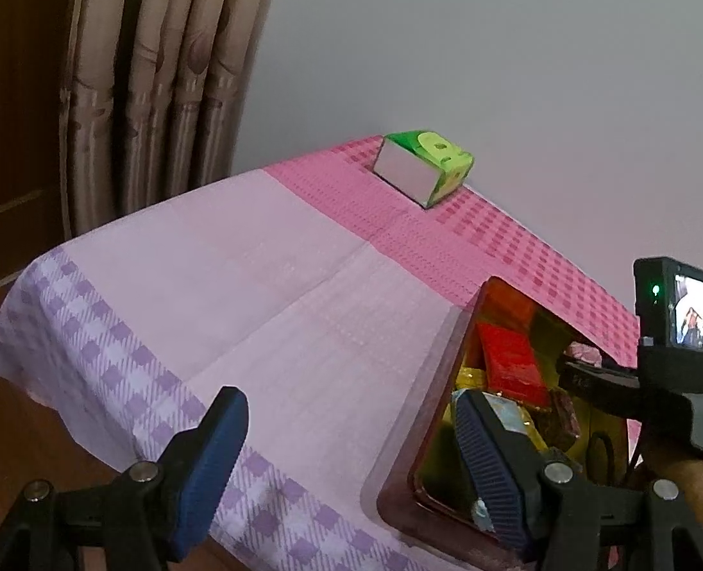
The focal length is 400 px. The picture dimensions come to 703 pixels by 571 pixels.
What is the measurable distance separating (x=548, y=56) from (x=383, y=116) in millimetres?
311

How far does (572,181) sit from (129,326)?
609 mm

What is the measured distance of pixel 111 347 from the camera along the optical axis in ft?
0.736

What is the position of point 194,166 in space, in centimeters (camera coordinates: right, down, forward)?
(-37.9, -28.8, 87.3)

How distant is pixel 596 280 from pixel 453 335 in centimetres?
39.8

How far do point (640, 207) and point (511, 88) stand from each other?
275 mm

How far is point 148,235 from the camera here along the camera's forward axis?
12.05 inches

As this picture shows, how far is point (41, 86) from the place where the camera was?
20.93 inches

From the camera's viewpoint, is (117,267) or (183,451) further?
(117,267)

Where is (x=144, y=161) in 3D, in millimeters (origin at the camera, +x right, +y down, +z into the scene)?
(-438, -262, 727)

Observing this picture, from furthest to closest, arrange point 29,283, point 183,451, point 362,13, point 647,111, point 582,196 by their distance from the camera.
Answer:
point 362,13 > point 582,196 > point 647,111 > point 29,283 > point 183,451

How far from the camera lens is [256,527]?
0.183 metres

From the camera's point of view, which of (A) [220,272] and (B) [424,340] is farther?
(B) [424,340]

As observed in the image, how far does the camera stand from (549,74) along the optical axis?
47.9 centimetres

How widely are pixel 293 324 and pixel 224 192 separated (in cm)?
17.5

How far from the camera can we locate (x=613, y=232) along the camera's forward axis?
526 millimetres

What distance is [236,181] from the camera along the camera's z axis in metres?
0.403

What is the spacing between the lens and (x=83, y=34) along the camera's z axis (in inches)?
16.93

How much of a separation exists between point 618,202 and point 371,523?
56.9cm

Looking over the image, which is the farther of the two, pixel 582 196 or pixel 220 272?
pixel 582 196

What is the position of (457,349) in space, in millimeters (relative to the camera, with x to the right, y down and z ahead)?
(80, 49, 289)

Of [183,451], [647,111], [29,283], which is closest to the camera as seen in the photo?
[183,451]

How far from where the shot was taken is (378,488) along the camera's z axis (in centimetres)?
22.6
